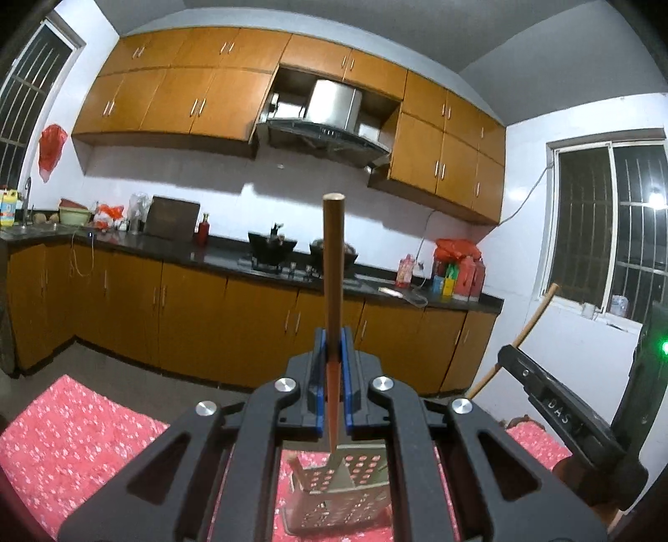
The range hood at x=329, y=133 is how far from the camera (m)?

It's about 1.37 metres away.

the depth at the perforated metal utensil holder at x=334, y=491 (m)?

That's 0.18 metres.

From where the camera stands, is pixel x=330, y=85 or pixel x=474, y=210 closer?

Pixel x=330, y=85 sits closer.

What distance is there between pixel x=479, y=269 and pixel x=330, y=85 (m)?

Looks like 1.81 metres.

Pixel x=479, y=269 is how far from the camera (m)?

1.86 metres, roughly.

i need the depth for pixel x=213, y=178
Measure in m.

Maybe 1.66 metres.

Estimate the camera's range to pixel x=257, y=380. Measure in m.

It's about 1.37 metres away.

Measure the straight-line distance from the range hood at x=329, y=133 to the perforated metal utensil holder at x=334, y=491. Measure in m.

My estimate is 1.58 metres.

